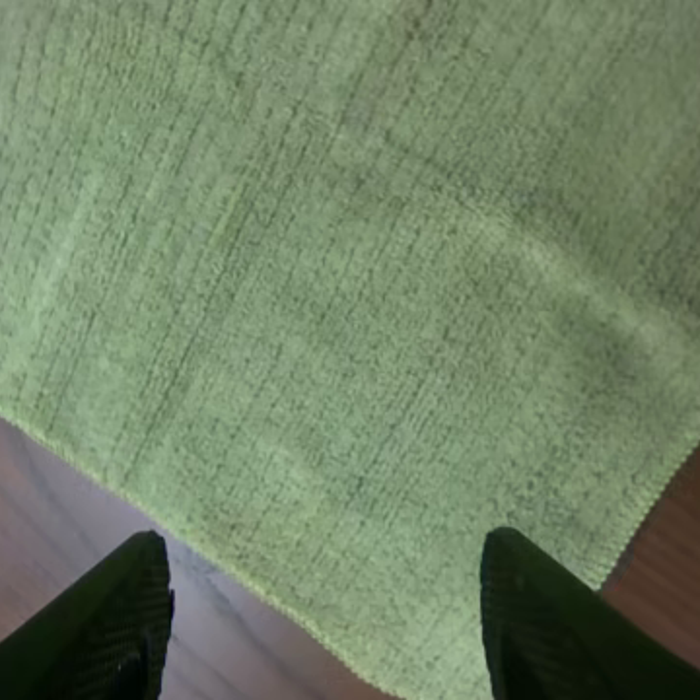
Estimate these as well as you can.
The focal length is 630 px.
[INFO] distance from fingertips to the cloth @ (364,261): 0.12 m.
